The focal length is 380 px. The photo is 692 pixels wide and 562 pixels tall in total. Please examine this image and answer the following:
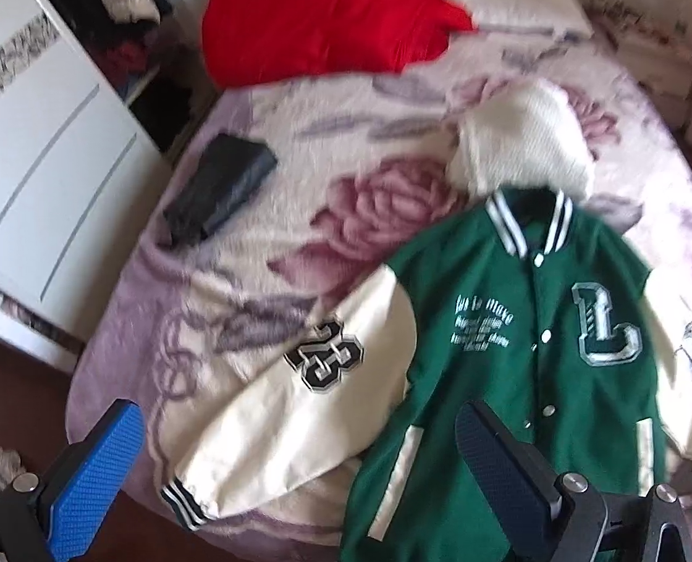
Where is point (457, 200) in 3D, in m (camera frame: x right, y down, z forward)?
(0.222, -0.158, 0.716)

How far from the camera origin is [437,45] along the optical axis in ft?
3.463

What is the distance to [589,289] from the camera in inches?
21.36

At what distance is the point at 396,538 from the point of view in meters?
0.388

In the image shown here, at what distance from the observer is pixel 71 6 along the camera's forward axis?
1.043 metres

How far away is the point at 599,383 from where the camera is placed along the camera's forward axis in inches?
18.01

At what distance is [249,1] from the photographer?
105.7cm

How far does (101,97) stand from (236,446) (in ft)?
4.744

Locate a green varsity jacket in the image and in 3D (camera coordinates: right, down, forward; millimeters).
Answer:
(499, 365), at (222, 119, 502)

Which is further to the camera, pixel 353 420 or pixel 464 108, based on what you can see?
pixel 464 108

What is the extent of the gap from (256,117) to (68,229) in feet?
2.606

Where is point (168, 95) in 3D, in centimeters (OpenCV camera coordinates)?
(-99.1, -108.6, 182.5)

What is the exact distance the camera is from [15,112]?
0.794 m

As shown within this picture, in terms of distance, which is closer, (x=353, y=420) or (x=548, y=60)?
(x=353, y=420)

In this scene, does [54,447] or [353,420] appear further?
[54,447]

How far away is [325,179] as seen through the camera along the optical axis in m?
0.831

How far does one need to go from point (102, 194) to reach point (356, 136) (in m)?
1.046

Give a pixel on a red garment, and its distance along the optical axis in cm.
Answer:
[326,1], 97.3 cm

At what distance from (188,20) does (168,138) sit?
0.801 metres

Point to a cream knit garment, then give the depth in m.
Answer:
(524, 143), 0.641 m
